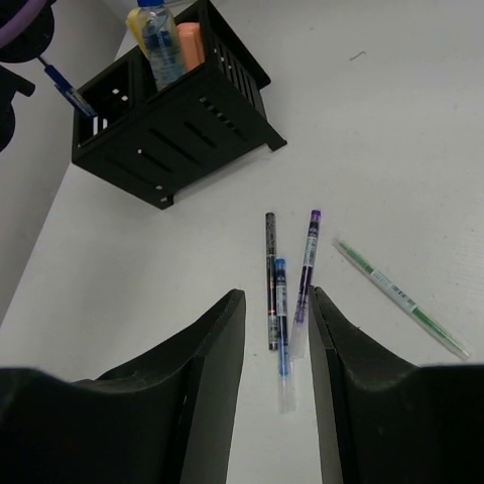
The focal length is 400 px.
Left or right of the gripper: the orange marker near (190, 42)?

Left for the orange marker near (190, 42).

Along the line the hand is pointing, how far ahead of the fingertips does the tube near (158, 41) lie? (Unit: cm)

29.5 cm from the fingertips.

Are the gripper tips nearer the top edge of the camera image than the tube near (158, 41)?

No.

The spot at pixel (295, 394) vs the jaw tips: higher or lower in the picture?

In the picture, the spot at pixel (295, 394) appears lower than the jaw tips.

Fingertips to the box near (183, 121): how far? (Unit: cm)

Roughly 29.3 cm.

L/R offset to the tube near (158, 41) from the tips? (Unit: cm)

Close to 11.4 cm to the left.

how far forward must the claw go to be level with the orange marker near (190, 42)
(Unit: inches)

About 11.8 in along the axis.

